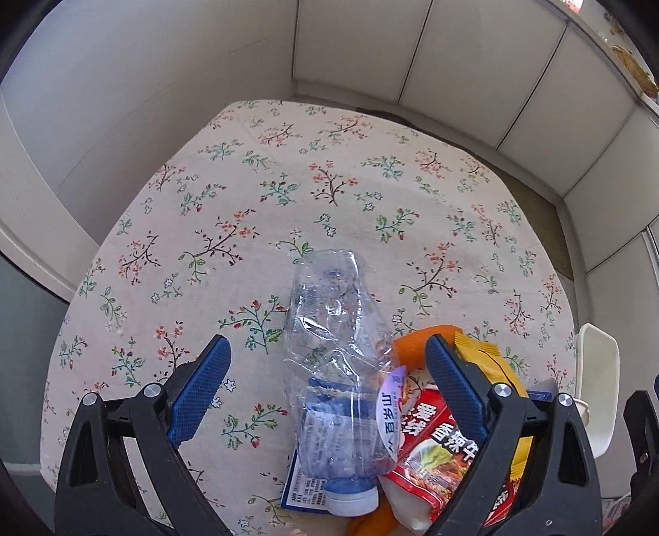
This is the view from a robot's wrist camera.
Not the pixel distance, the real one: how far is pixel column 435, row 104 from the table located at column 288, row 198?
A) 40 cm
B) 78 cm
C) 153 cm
B
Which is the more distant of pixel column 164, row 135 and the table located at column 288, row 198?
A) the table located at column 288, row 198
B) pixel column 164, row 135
B
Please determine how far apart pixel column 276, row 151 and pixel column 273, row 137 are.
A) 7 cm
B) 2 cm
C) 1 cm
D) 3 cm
D
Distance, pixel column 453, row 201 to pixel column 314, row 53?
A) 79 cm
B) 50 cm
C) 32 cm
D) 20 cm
A
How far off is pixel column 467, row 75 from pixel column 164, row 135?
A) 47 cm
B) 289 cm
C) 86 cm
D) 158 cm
C
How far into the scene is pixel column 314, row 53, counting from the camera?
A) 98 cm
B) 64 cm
B
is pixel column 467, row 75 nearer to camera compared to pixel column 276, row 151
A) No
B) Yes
A
